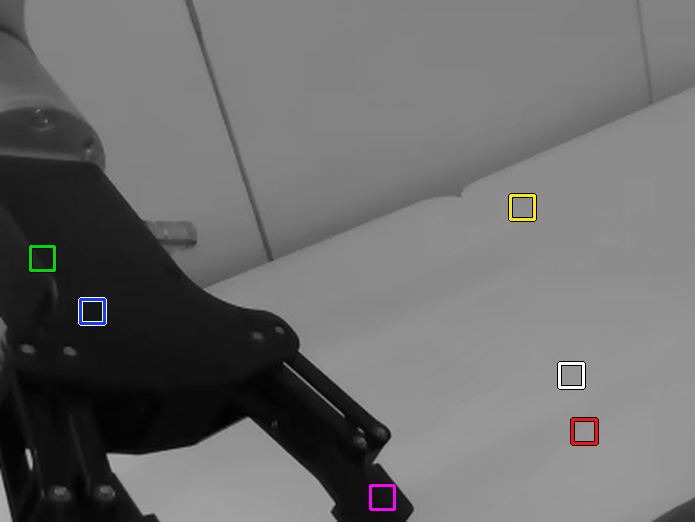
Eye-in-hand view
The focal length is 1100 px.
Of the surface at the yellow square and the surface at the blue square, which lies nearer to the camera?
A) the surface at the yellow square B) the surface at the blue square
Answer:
B)
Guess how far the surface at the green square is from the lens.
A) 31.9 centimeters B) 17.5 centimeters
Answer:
A)
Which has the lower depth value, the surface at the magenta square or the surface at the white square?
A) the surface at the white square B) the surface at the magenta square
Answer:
B)
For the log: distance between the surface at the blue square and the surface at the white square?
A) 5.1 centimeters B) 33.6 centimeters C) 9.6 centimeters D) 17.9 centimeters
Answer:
B)
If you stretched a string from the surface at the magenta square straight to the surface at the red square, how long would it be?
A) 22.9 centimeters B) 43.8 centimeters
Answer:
A)
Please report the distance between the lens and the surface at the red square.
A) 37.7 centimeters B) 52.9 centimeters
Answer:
B)
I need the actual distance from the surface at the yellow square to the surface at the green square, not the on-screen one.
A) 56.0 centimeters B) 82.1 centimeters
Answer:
A)
